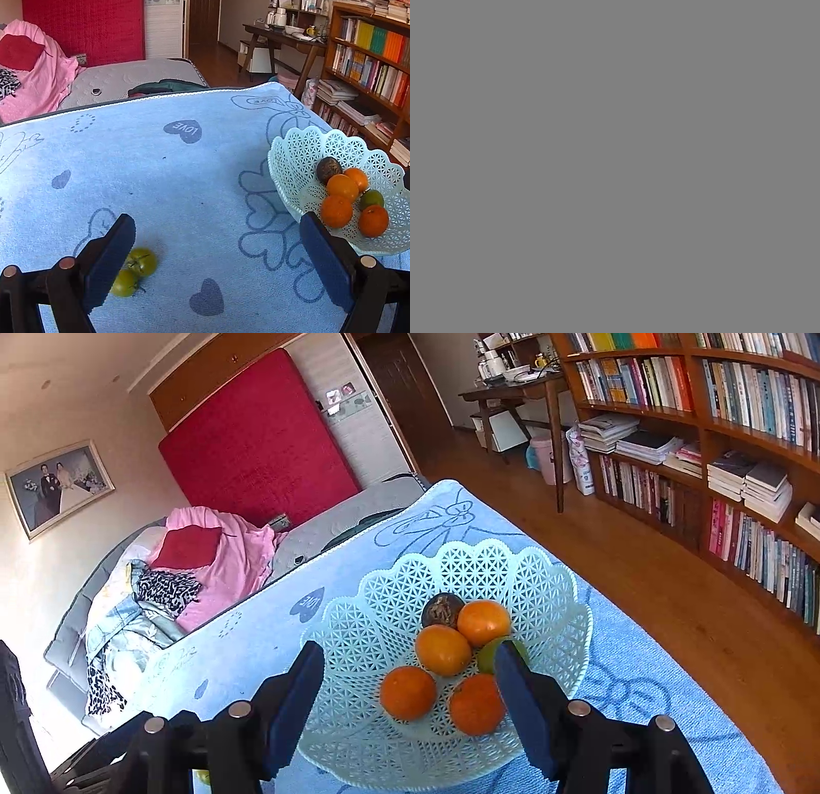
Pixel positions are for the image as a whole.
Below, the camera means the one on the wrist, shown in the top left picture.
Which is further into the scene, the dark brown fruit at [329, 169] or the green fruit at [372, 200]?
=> The dark brown fruit
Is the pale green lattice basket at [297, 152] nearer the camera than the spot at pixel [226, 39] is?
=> Yes
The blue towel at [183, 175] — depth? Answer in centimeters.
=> About 30.0 cm
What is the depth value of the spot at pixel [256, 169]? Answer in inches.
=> About 12.2 in
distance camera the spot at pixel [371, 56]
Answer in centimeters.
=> About 108.0 cm
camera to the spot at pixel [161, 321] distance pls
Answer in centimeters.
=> About 16.2 cm
